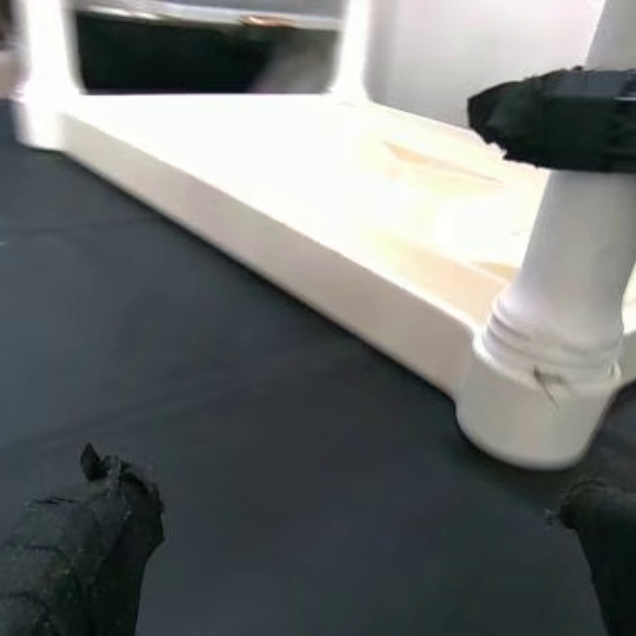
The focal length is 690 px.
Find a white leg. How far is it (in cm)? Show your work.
Position in the image: (49, 84)
Edges: (22, 75), (77, 75)
Span in the image = 77 - 22 = 55 px
True span: about 3.7 cm
Depth = focal length * true span / span in the image = 690 * 3.7 / 55 = 46.4 cm
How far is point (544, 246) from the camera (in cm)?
21.7
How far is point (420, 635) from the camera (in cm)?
17.0
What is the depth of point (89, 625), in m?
0.07
